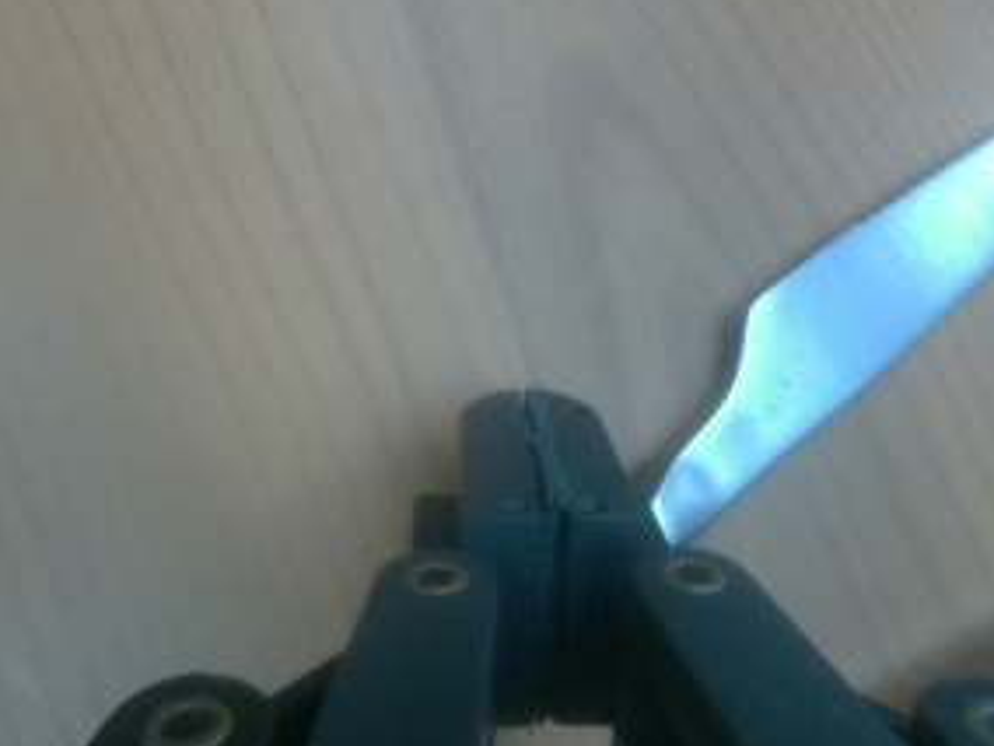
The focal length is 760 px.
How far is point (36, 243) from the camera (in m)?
0.109
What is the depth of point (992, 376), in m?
0.131
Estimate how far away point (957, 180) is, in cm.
13.2
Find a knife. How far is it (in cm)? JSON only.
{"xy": [922, 243], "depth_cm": 13.0}
